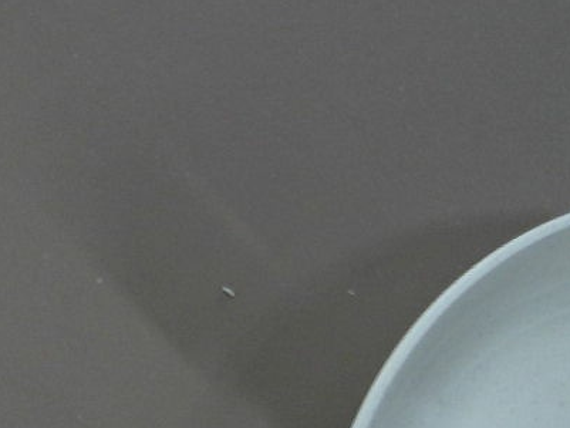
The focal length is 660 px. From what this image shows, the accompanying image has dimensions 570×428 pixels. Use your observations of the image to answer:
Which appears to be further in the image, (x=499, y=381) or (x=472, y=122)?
(x=472, y=122)

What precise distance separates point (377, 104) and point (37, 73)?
0.330 feet

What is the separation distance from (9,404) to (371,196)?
0.121m

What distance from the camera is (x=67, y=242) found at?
0.611ft

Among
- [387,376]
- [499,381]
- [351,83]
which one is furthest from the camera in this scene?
[351,83]

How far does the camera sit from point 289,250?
19.8 cm

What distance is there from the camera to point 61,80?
0.191 metres

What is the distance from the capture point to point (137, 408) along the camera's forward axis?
0.606 ft

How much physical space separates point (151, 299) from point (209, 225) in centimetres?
2.7

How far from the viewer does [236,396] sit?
0.624 ft

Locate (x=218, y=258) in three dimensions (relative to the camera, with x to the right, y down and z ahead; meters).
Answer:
(-0.020, 0.013, 0.194)

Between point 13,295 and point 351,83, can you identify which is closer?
point 13,295

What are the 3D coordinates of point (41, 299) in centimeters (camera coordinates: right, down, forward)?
(-6.8, 2.4, 18.3)

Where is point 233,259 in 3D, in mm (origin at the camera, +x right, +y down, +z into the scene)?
(-15, 13, 194)

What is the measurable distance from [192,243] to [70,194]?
0.037 m

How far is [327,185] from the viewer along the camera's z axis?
0.202 meters

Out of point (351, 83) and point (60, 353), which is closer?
point (60, 353)

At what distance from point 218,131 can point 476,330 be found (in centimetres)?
9.3

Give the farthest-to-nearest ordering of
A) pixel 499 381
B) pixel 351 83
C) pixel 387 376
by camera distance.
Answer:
pixel 351 83, pixel 499 381, pixel 387 376

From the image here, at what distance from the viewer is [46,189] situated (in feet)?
0.613

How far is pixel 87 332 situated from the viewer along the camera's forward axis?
0.184m

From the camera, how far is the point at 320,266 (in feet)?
0.653
